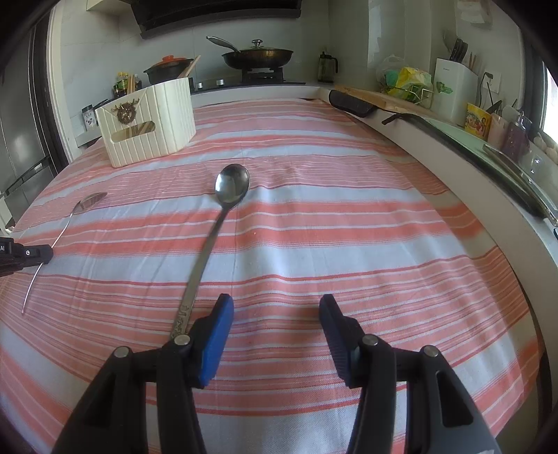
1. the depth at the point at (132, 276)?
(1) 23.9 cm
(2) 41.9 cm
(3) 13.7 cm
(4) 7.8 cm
3
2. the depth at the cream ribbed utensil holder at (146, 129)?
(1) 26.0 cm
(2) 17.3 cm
1
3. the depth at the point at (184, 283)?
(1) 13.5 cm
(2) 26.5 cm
1
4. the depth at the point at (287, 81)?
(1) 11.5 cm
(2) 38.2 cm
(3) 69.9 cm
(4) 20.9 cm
3
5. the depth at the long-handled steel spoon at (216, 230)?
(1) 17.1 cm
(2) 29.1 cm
1
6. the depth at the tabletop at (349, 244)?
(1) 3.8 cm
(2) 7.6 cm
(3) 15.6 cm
3
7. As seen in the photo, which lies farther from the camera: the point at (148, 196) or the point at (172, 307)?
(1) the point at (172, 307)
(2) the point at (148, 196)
2
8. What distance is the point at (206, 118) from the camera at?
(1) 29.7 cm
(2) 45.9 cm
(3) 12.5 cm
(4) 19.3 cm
2
